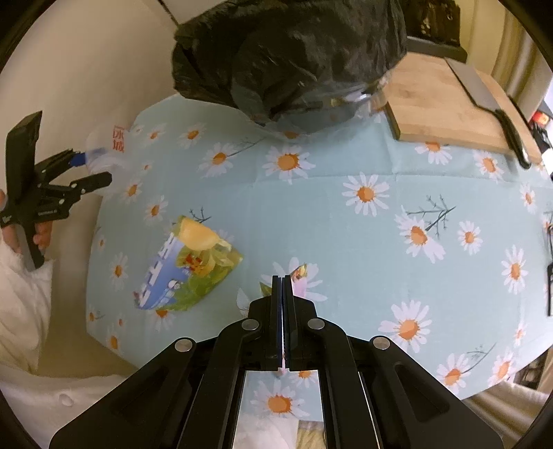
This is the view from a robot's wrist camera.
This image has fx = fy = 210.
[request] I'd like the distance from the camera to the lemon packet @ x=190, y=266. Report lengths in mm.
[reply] About 193 mm.
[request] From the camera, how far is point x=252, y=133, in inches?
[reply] Estimated at 11.5 in.
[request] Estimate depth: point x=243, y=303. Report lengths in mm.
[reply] Roughly 224 mm.
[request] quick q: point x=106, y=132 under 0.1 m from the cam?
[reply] No.
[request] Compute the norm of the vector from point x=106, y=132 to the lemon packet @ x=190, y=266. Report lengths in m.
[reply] Roughly 0.206 m.
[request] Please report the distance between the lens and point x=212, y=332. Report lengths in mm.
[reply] 223 mm or so.
